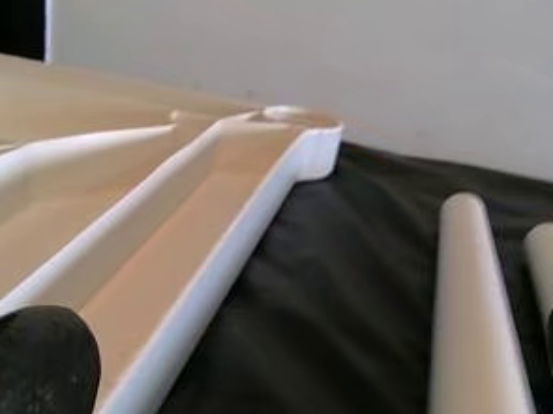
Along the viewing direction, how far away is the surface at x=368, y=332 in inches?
12.3 inches
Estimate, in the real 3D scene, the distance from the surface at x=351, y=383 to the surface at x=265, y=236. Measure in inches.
5.3 inches
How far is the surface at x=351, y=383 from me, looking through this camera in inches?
10.8 inches
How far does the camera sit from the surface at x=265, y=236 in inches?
15.5 inches
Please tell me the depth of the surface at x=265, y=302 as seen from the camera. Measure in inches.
12.9 inches
